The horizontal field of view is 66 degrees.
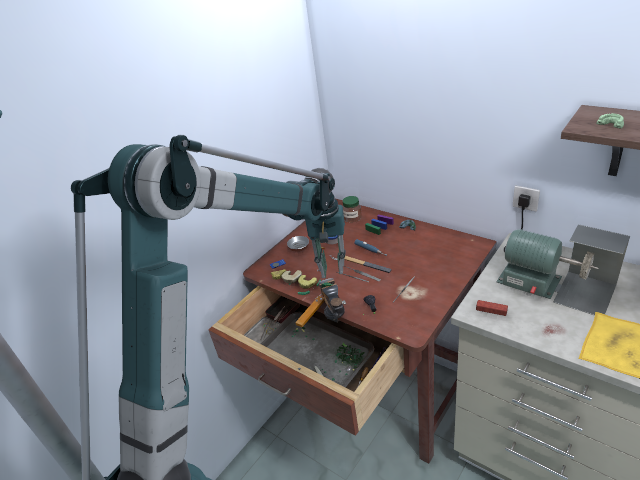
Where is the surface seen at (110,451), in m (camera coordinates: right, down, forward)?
(-0.695, 0.701, 1.643)

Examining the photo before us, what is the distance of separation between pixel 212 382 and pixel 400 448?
0.87m

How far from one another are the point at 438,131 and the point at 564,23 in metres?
0.53

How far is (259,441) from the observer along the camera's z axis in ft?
7.47

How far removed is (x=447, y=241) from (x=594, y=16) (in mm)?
882

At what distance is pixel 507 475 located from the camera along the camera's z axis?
6.046ft

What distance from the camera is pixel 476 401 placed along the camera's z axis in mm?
1718

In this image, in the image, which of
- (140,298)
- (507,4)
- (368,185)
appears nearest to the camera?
(140,298)

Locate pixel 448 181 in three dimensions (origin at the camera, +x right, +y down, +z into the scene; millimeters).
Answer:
(486, -221, 1875)

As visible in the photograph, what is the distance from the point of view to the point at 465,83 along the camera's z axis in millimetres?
1628

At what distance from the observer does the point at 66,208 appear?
130.6 cm

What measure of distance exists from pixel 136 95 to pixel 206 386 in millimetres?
1131

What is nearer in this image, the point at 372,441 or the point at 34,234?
the point at 34,234

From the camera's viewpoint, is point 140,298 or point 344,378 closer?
point 140,298

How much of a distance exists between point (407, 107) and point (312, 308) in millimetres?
805

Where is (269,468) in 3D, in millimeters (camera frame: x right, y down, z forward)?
(-221, 998, 2165)

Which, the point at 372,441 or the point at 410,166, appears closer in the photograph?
the point at 410,166

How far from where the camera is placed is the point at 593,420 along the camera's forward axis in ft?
4.73

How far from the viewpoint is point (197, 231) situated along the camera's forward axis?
5.563 feet

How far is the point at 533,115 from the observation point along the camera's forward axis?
1.55 meters

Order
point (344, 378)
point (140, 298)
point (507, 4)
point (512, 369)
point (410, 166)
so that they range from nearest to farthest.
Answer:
point (140, 298) < point (507, 4) < point (512, 369) < point (344, 378) < point (410, 166)

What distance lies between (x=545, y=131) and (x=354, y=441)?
4.960 ft

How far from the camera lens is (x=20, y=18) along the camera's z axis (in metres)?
1.11
